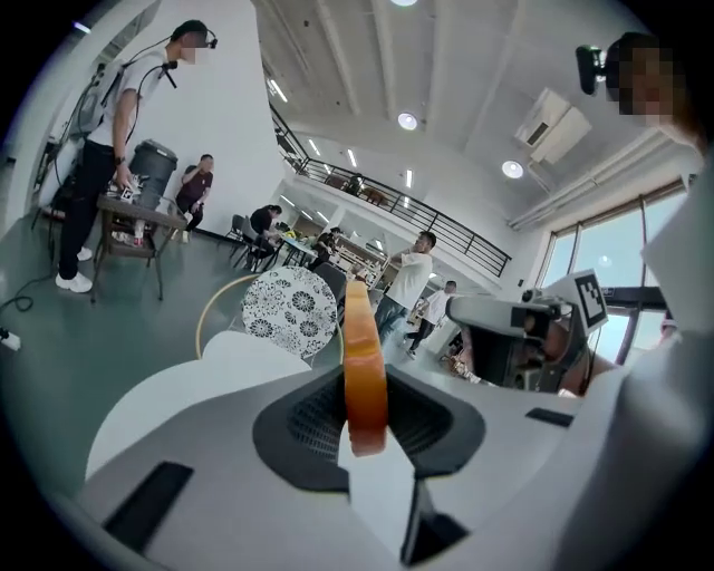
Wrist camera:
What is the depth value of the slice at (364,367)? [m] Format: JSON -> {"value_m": 0.09}
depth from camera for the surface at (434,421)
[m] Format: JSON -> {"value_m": 0.06}
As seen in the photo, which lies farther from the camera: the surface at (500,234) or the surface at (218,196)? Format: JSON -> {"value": "surface at (500,234)"}
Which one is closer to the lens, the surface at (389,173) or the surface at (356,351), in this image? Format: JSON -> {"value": "surface at (356,351)"}
